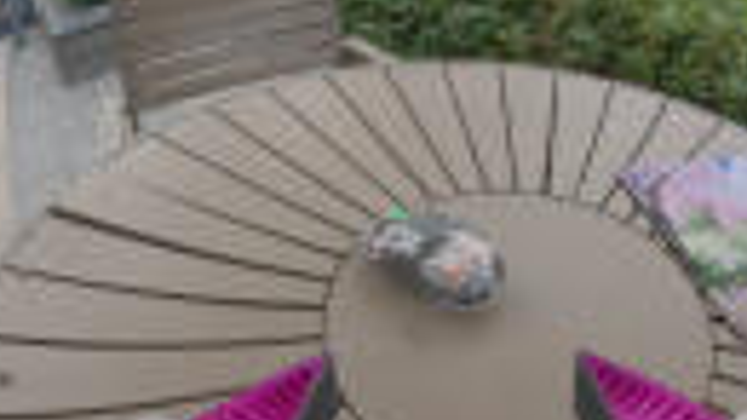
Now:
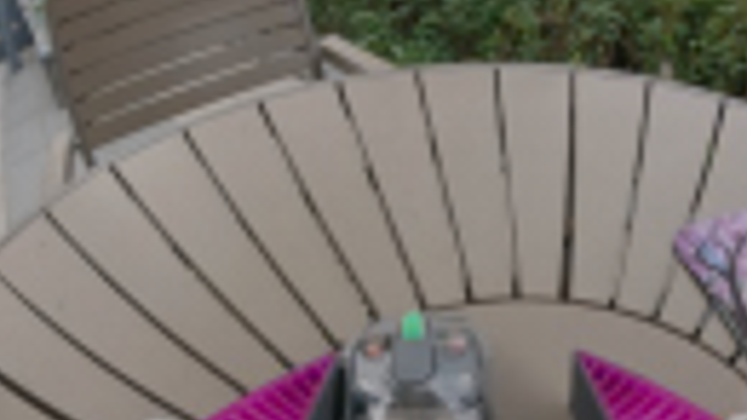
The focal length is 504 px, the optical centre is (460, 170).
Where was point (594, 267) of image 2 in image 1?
[564, 184]
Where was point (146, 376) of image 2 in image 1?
[273, 224]
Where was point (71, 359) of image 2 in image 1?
[205, 219]
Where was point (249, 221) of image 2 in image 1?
[337, 143]
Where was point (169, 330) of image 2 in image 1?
[288, 200]
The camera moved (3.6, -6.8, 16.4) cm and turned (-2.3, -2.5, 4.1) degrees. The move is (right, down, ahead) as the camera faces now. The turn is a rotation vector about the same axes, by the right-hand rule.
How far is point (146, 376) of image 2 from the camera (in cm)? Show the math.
Match in image 1: (273, 224)
Lens distortion: too large to triangulate
Depth by eye ≈ 19.9 cm
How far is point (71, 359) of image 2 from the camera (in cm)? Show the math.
Match in image 1: (205, 219)
Lens distortion: too large to triangulate
Depth by eye ≈ 19.8 cm
